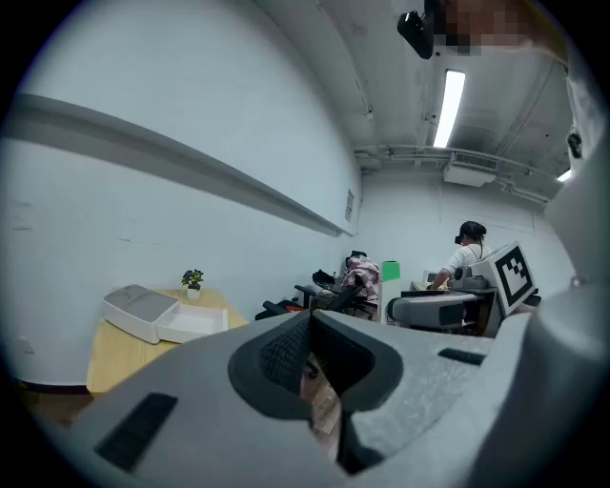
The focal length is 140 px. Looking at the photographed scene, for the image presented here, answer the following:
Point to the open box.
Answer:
(158, 315)

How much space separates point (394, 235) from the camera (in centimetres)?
276.7

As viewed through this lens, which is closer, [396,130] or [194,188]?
[194,188]

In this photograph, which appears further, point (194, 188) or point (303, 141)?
point (303, 141)

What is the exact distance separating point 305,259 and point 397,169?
118.68 inches

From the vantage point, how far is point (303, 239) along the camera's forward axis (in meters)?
1.689

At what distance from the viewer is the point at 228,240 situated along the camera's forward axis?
913mm

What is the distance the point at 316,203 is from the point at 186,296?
1403 millimetres

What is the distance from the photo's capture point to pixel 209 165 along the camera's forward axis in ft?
2.261

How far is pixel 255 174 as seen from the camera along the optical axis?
843 mm

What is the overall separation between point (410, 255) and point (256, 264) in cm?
289.0

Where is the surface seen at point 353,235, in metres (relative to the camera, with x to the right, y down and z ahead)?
(1.003, -0.143, 3.042)

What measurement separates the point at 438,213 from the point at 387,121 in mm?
2060

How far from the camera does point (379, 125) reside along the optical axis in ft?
5.987

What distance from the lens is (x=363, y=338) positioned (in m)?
0.061

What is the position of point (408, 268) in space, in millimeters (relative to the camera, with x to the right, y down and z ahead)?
(2065, 529, 2557)

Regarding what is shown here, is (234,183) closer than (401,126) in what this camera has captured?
Yes

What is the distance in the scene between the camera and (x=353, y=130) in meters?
2.028
